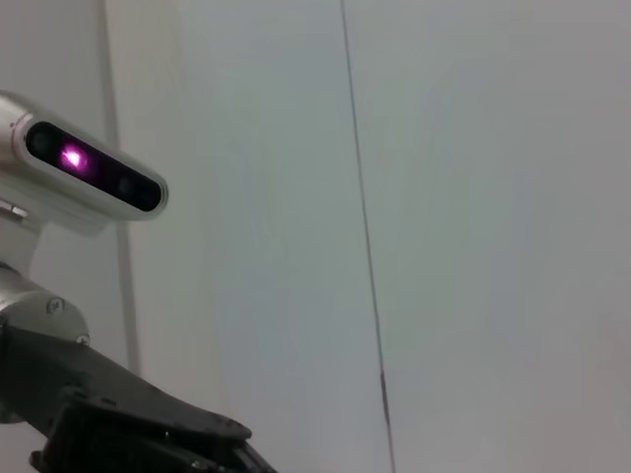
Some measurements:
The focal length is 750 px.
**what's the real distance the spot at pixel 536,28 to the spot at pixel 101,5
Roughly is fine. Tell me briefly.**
I get 35 in.

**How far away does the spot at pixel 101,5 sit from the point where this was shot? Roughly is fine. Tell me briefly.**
47 in or so.

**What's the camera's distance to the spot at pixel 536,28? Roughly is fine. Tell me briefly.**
It's 19 in away.

